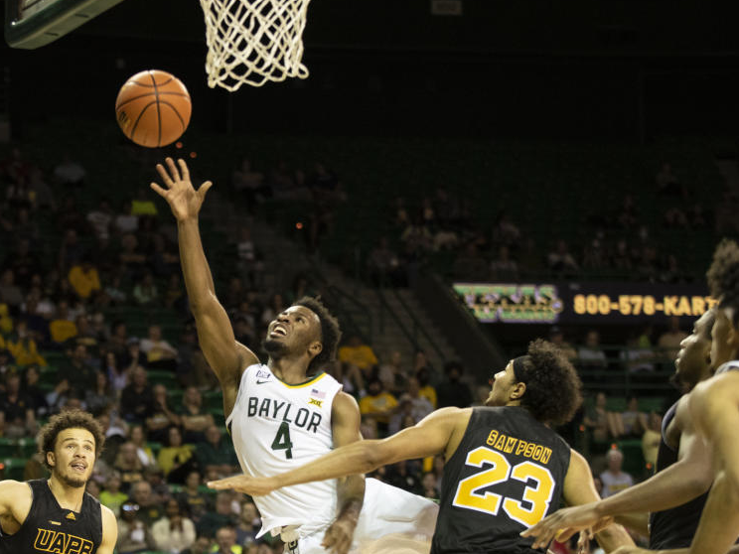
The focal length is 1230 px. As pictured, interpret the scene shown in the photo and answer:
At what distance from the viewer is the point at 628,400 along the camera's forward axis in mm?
16241

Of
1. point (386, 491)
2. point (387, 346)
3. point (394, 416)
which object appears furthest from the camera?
point (387, 346)

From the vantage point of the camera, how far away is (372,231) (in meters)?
20.6

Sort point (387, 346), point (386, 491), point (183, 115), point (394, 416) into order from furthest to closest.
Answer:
point (387, 346)
point (394, 416)
point (183, 115)
point (386, 491)

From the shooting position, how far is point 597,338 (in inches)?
730

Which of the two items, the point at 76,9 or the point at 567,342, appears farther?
the point at 567,342

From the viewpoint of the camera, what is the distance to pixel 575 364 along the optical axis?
16.9 m

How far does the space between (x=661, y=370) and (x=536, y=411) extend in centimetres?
1276

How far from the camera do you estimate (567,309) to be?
18868 mm

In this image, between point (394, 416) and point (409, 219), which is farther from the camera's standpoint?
point (409, 219)

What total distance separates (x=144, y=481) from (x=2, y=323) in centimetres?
386

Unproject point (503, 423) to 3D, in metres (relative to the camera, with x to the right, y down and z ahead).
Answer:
(0.54, 0.59, 5.00)

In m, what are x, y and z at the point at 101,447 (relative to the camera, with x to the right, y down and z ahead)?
(-1.36, 0.87, 6.24)

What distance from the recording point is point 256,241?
19832 mm

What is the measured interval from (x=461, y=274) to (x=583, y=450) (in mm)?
4701

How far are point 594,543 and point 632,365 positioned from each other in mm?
4887

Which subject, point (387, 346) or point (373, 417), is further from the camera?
point (387, 346)

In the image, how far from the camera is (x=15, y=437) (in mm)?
12008

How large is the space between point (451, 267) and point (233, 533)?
31.3 ft

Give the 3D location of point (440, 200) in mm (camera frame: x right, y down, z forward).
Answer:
(1208, -1310, 21016)

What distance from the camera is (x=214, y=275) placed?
1740 cm

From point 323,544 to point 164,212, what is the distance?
583 inches

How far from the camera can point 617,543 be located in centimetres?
553
